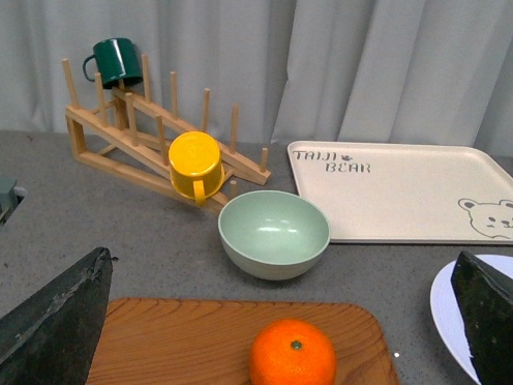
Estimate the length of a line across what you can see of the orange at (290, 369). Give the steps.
Physical size ≈ 7.0 cm
Opposite edges: (249, 369), (336, 369)
Size in pixels = 336 - 249 = 87 px
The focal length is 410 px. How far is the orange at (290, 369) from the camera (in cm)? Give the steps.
Depth = focal length × physical size / size in pixels = 410 × 7.0 / 87 = 33.0 cm
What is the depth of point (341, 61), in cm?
71.4
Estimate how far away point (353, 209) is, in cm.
62.4
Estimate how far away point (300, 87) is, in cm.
71.9
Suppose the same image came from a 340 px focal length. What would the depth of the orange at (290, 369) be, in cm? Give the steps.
Depth = focal length × physical size / size in pixels = 340 × 7.0 / 87 = 27.4 cm
